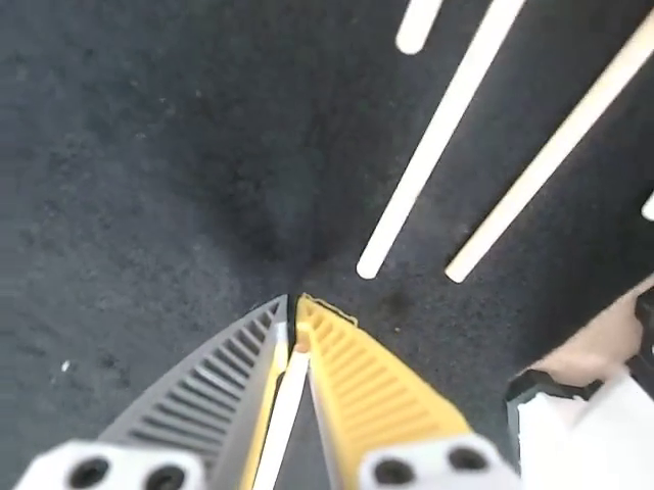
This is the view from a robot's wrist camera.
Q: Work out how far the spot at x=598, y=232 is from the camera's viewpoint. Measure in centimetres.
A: 13.6 cm or so.
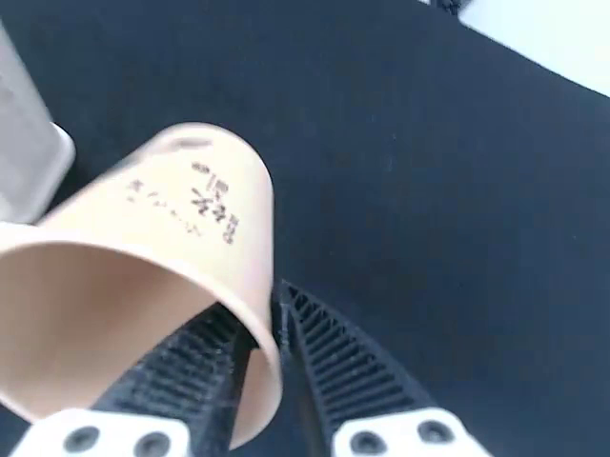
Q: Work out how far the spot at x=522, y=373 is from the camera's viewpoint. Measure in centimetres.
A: 34.3 cm or so.
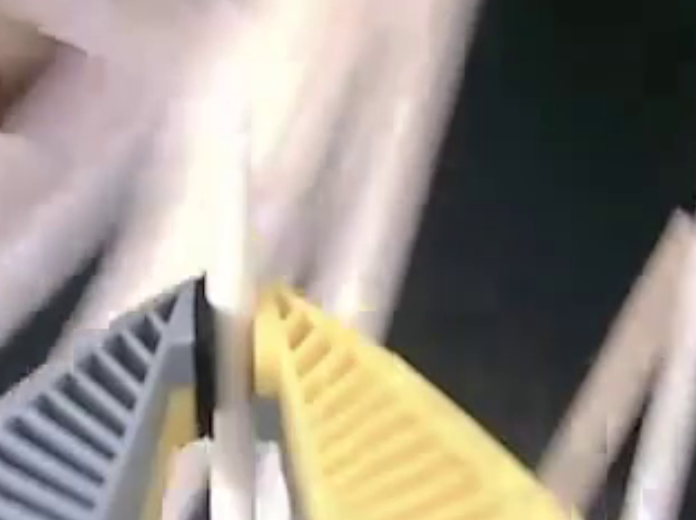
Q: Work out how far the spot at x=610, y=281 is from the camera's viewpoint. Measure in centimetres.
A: 25.1 cm or so.
